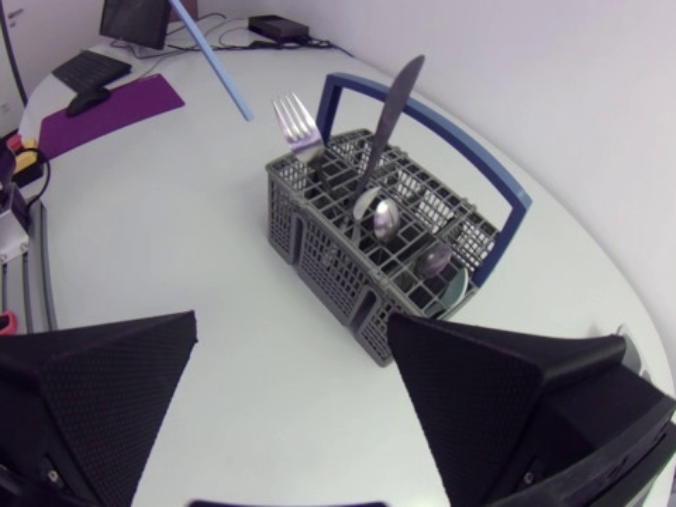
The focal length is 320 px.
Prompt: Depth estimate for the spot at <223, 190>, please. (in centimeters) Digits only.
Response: 43.4

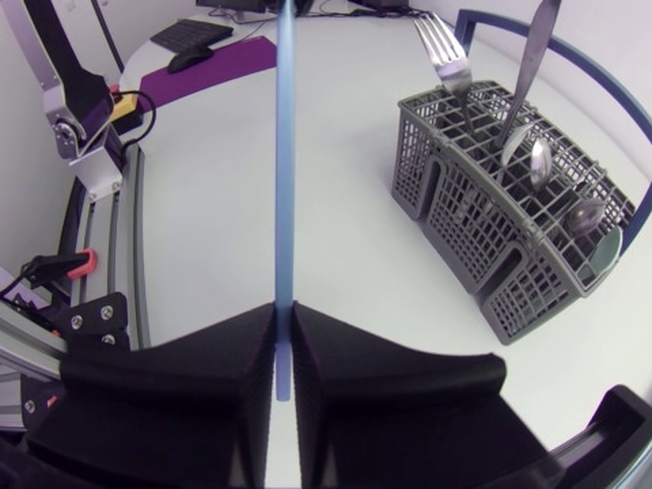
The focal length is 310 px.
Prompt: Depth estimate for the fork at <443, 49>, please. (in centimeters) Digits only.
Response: 16.7

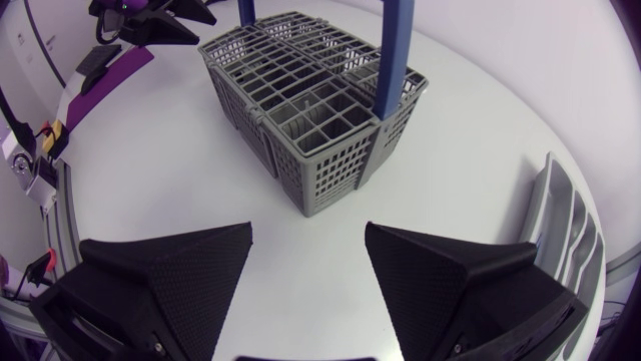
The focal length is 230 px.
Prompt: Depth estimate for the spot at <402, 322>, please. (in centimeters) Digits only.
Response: 6.8

